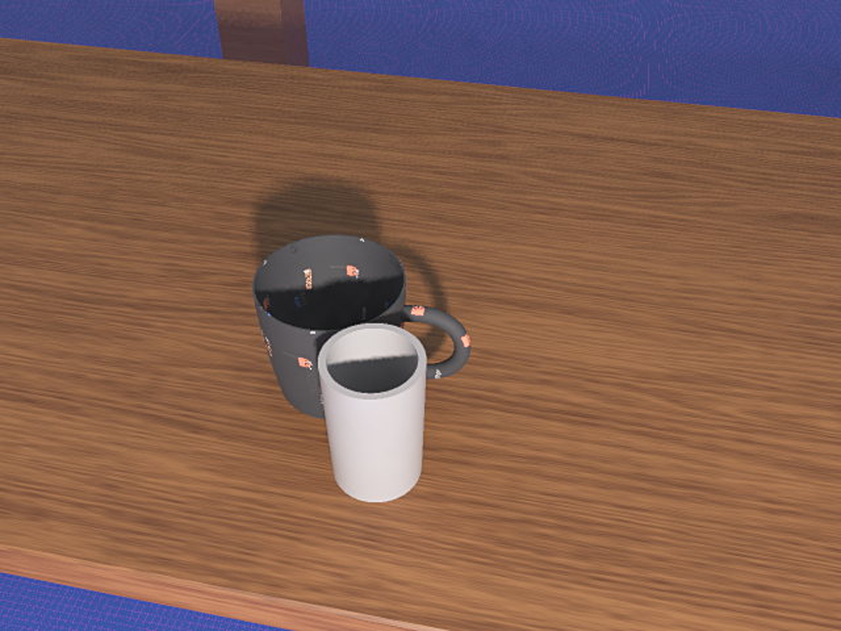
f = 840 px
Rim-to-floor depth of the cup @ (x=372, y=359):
3.4 inches
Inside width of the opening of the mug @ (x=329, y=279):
3.5 inches
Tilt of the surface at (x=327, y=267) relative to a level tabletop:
86 degrees
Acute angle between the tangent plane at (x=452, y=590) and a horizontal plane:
0 degrees
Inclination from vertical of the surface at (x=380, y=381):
1 degree
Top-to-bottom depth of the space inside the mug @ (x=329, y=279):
3.0 inches
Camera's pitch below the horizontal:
42 degrees
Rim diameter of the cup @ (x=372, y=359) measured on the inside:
1.9 inches
